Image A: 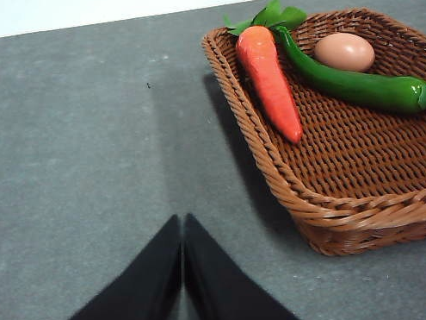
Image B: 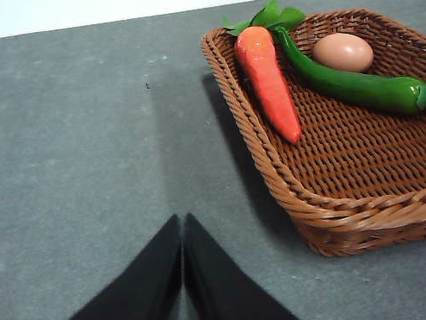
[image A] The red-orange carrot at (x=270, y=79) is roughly 29 mm across.
